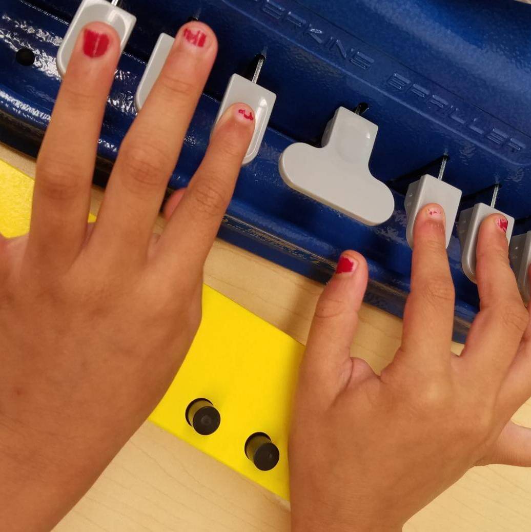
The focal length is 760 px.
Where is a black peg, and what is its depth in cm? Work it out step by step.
Position in the image: (262, 451)
Opposite edges: (251, 434), (272, 468)
Size in pixels = √((272 − 251)² + (468 − 434)²) = 40 px
Actual size ≈ 1.5 cm
Distance from the camera = focal length × actual size ÷ size in pixels = 760 × 1.5 ÷ 40 = 28.5 cm
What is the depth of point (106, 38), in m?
0.240
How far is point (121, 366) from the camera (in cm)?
26.2
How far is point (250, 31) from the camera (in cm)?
27.6
